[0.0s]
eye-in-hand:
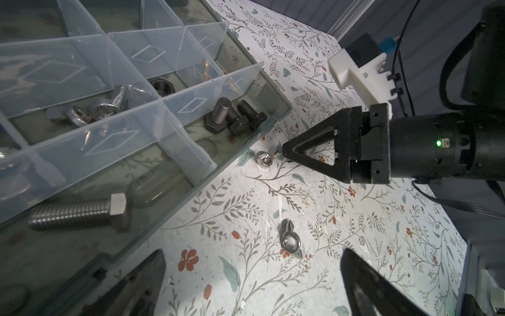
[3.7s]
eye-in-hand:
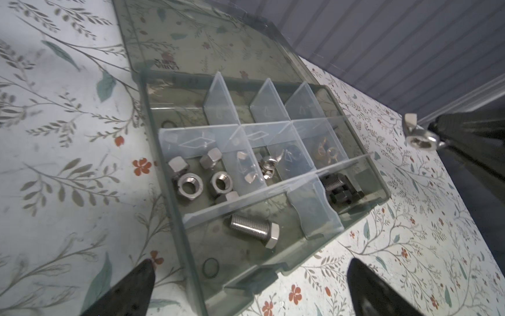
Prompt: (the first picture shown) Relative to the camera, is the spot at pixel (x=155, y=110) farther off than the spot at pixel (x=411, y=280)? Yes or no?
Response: No.

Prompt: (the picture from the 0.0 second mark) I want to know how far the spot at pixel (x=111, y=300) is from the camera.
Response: ~6.3 centimeters.

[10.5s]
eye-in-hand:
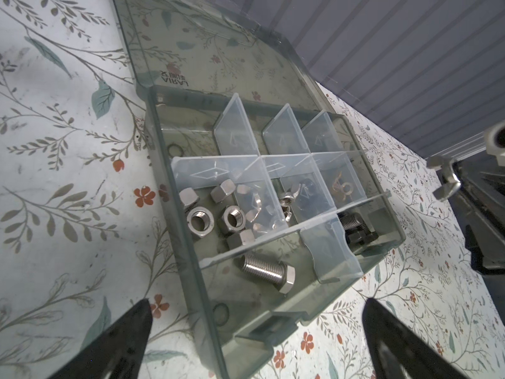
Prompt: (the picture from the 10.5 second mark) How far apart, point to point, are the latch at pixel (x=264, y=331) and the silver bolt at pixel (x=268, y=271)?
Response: ~4.5 centimeters.

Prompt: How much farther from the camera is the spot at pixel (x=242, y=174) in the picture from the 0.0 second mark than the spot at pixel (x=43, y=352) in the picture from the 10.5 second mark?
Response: 9.2 centimeters.

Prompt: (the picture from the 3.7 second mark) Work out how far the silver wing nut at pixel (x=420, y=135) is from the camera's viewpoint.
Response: ~15.1 centimeters.

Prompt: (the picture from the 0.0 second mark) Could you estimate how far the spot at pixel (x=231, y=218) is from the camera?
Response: ~18.2 centimeters.

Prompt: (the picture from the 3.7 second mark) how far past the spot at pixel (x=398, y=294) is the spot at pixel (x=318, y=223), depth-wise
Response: ~14.5 centimeters.

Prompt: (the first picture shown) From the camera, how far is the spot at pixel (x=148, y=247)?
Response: ~13.9 centimeters.

